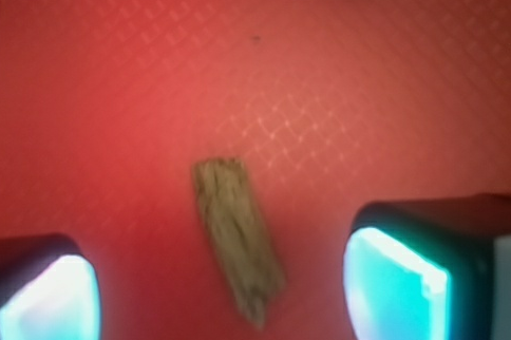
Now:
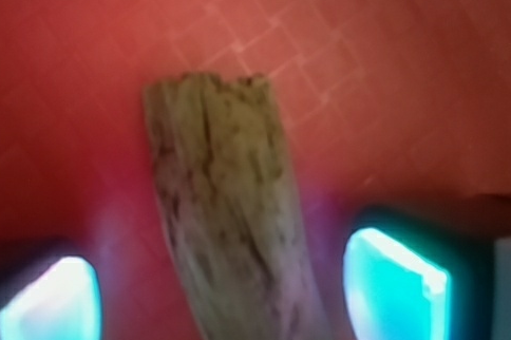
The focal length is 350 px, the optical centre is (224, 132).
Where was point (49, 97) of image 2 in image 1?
[153, 170]
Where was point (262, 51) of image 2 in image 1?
[244, 142]
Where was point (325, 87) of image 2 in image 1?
[275, 156]
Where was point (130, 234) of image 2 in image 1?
[191, 230]
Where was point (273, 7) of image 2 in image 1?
[248, 123]
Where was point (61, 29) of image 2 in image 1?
[157, 140]
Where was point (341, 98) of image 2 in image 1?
[283, 161]
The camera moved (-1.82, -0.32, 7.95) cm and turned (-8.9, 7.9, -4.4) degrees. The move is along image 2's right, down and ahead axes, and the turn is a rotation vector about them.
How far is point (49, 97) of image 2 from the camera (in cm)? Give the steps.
In image 1: (153, 170)
Lens distortion: small
Without the rotation = (153, 170) rotated by (8.9, -7.9, 4.4) degrees = (101, 108)
Parallax in x = 101 − 49 = 52 px
Pixels from centre = 101 − 224 = -123 px
Depth = (focal length × move right − pixels from centre × move ahead) ÷ parallax = (350 × (-1.82) − (-123) × 7.95) ÷ 52 = (-637 − (-977.85)) ÷ 52 = 340.85 ÷ 52 = 6.6 cm
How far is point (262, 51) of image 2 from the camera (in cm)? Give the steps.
In image 1: (244, 142)
Lens distortion: small
Without the rotation = (244, 142) rotated by (8.9, -7.9, 4.4) degrees = (197, 87)
Parallax in x = 197 − 262 = -65 px
Pixels from centre = 197 − 224 = -27 px
Depth = (focal length × move right − pixels from centre × move ahead) ÷ parallax = (350 × (-1.82) − (-27) × 7.95) ÷ (-65) = (-637 − (-214.65)) ÷ (-65) = -422.35 ÷ (-65) = 6.5 cm
